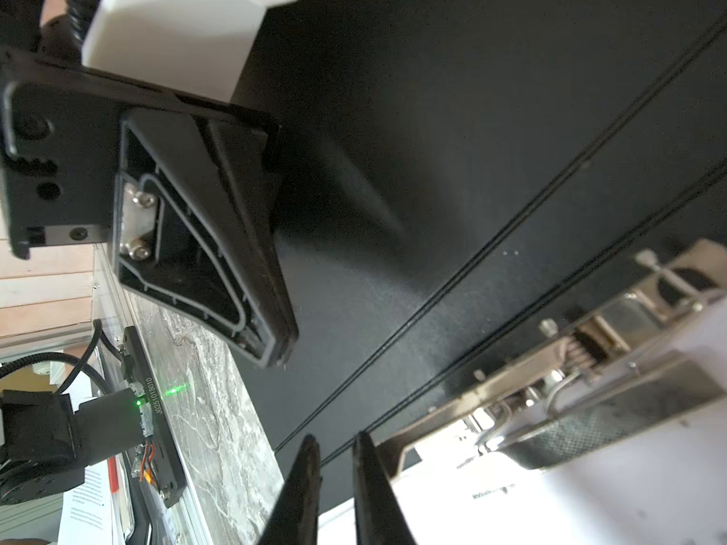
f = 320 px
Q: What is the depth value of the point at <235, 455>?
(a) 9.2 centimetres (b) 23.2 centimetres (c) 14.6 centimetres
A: b
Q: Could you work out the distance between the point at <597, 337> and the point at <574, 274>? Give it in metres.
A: 0.015 metres
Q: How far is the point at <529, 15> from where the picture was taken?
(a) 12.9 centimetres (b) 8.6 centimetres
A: b
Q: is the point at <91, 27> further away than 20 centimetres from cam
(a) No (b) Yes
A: a
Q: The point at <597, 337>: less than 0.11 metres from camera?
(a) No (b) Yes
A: b
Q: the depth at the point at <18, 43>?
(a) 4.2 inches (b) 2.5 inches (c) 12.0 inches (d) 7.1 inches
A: a
